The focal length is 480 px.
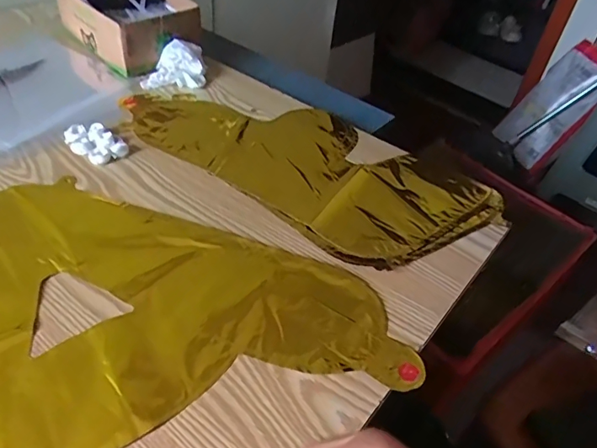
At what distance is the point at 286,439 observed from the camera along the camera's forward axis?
31.3 cm

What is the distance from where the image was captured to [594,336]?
2.425ft

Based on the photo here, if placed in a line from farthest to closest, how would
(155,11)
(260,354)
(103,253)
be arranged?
(155,11) > (103,253) > (260,354)

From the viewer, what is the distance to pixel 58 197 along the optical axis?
46.3 centimetres

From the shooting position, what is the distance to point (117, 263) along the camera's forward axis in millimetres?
412

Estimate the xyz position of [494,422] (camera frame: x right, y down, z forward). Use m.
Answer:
(0.287, 0.290, 0.708)

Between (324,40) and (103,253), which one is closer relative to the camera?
(103,253)

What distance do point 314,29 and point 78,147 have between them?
48.60 inches

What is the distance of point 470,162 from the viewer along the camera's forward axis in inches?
42.29

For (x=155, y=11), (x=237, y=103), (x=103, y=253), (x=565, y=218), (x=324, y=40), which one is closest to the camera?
(x=103, y=253)

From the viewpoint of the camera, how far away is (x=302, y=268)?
424 millimetres

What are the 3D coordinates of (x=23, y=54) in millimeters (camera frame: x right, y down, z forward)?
(-386, -238, 681)

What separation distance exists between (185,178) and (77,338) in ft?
0.667

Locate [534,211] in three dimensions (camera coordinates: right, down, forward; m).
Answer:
(0.470, -0.024, 0.965)

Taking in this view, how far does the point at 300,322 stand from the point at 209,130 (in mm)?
290

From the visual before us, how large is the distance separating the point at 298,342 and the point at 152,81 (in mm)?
440

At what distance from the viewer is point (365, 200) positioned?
49.2 cm

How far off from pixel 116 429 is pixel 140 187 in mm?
251

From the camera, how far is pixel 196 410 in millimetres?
322

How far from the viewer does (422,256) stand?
44.9 centimetres

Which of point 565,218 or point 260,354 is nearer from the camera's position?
point 260,354

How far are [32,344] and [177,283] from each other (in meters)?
0.111

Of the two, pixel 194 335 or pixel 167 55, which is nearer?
pixel 194 335
